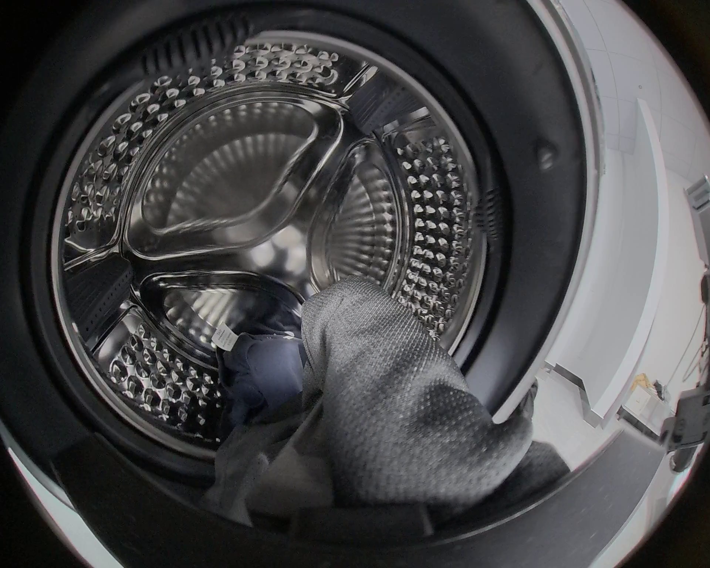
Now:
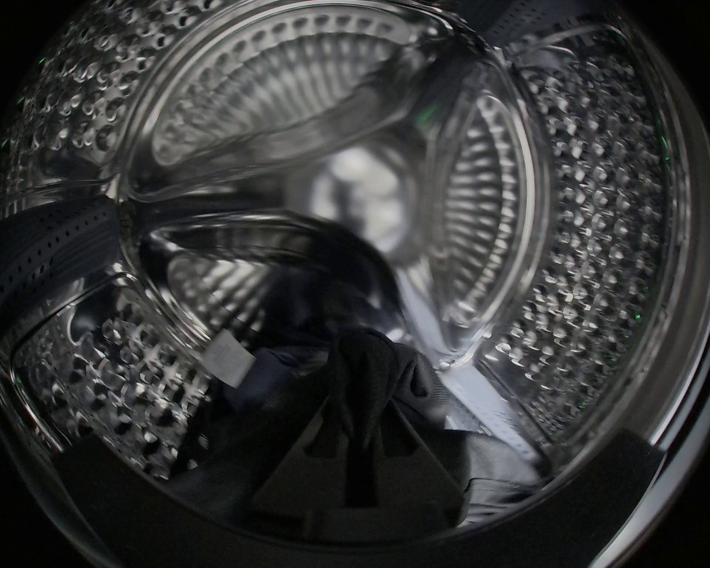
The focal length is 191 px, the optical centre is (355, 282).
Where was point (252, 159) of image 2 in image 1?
[215, 235]
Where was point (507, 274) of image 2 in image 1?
[384, 279]
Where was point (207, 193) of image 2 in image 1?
[189, 256]
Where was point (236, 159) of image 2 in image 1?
[207, 238]
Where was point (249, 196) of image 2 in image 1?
[217, 258]
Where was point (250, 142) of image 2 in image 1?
[214, 229]
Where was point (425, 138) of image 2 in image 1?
[306, 221]
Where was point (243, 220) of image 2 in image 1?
[215, 271]
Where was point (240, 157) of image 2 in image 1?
[207, 233]
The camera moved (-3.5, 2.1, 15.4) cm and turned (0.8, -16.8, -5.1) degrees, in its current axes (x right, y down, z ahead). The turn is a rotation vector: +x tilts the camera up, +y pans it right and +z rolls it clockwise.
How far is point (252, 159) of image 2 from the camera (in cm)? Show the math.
Match in image 1: (215, 235)
Lens distortion: too large to triangulate
Estimated depth ≈ 11.5 cm
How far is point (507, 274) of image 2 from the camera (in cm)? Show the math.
Match in image 1: (384, 279)
Lens distortion: too large to triangulate
Estimated depth ≈ 23.0 cm
